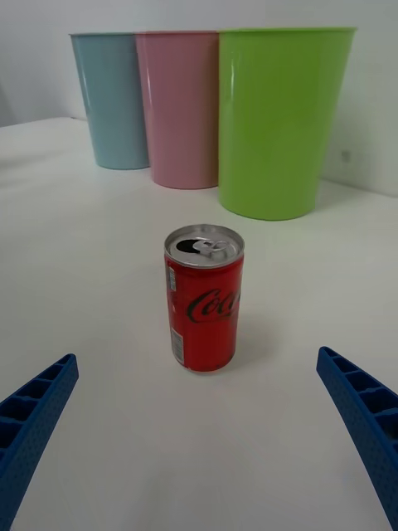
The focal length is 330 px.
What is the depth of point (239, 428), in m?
0.21
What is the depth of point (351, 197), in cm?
52.5
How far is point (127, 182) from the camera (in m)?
0.58
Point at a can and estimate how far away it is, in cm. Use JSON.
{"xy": [204, 297], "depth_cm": 20.6}
